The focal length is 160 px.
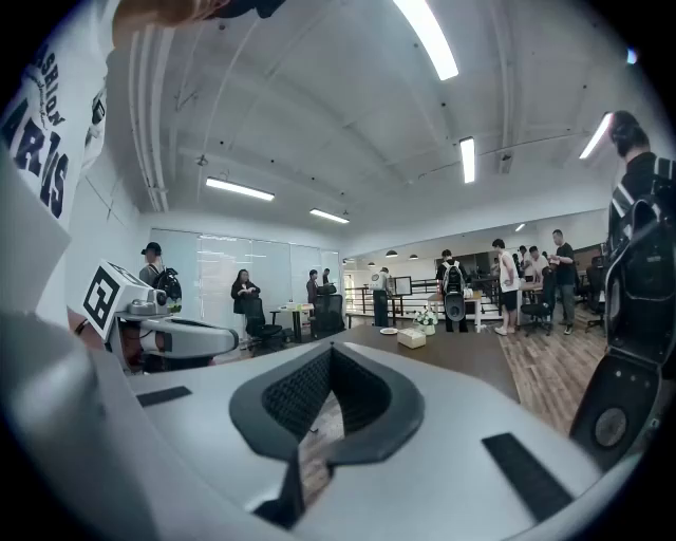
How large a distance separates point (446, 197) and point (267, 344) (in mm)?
5512

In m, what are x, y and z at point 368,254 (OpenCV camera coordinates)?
(1.099, -0.418, 5.348)

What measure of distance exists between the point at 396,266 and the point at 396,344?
7.57 m

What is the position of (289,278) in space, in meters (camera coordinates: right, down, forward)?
(-1.239, 0.326, 4.222)

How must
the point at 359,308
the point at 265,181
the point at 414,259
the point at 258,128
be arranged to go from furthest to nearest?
1. the point at 414,259
2. the point at 359,308
3. the point at 265,181
4. the point at 258,128

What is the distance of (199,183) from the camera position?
6.866ft

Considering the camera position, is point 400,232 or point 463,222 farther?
point 400,232

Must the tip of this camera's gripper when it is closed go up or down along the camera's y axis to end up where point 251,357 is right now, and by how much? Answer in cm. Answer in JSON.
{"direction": "down", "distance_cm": 154.2}

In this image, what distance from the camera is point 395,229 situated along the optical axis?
450.0 cm

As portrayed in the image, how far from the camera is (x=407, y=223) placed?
4.25 meters

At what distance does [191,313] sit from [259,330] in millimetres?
1489

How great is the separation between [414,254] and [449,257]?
5.23m

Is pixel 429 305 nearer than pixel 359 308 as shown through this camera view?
Yes

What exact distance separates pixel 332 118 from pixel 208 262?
3.58 meters

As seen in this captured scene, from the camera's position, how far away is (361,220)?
531.1 cm

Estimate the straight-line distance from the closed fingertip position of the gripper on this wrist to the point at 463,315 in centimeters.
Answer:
289.9

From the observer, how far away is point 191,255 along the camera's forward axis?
2.60 meters

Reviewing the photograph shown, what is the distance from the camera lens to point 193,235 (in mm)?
2649

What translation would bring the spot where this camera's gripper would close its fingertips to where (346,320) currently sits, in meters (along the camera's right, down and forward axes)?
(0.355, 1.632, 4.690)

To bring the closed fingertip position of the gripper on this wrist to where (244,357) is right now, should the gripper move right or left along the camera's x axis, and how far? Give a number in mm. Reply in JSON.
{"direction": "left", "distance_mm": 1596}

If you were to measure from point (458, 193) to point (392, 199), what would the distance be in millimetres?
1893

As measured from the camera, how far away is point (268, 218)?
3.95 m

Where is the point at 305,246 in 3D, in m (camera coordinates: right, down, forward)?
(-0.903, -0.594, 4.747)

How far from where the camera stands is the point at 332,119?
2087 mm

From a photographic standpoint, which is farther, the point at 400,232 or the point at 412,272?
the point at 412,272

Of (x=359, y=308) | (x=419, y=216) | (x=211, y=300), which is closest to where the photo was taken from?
(x=211, y=300)

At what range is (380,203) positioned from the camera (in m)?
4.79
